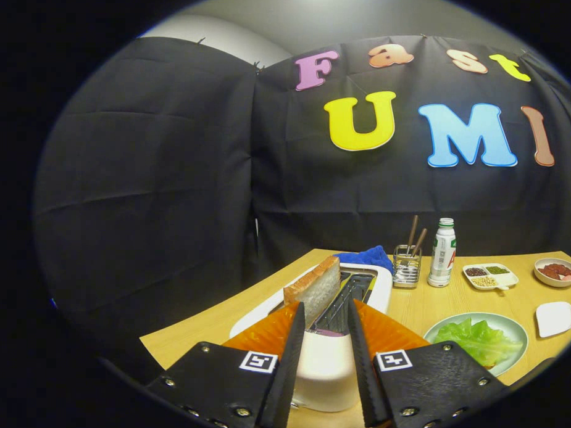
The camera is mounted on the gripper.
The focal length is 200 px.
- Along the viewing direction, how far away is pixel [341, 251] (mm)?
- Roughly 807 millimetres from the viewpoint.
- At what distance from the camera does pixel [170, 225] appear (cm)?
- Approximately 75.2 centimetres.
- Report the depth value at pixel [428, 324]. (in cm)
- Approximately 26.7 centimetres.
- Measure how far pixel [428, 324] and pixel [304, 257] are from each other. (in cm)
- I get 55.6 centimetres.
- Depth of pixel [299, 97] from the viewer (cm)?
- The depth is 85.8 centimetres.
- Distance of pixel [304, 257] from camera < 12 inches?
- No
